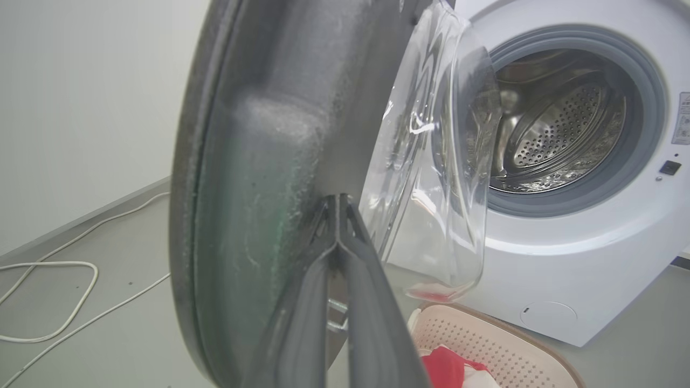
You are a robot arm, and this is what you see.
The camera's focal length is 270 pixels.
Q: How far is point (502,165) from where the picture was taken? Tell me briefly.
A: The camera sees point (502,165) at a depth of 86.5 cm.
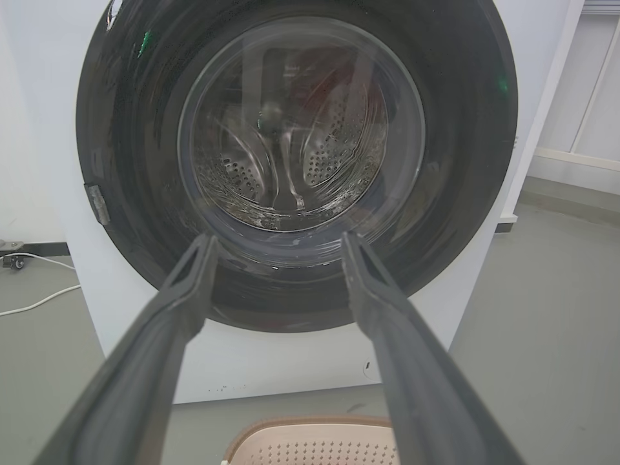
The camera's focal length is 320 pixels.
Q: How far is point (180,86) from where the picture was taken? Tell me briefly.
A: The camera sees point (180,86) at a depth of 32.6 cm.
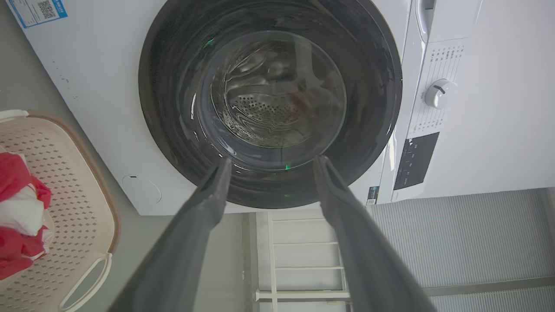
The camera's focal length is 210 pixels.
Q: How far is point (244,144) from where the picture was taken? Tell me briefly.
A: The camera sees point (244,144) at a depth of 55.4 cm.
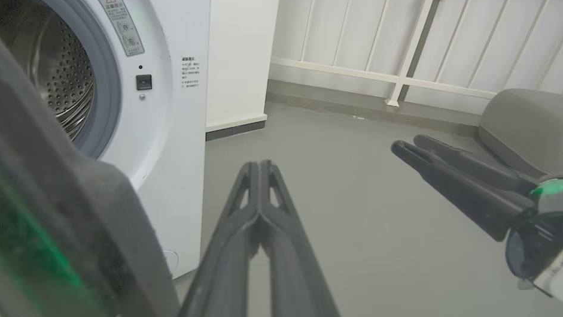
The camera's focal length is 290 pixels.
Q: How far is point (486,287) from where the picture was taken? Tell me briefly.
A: The camera sees point (486,287) at a depth of 83.4 cm.
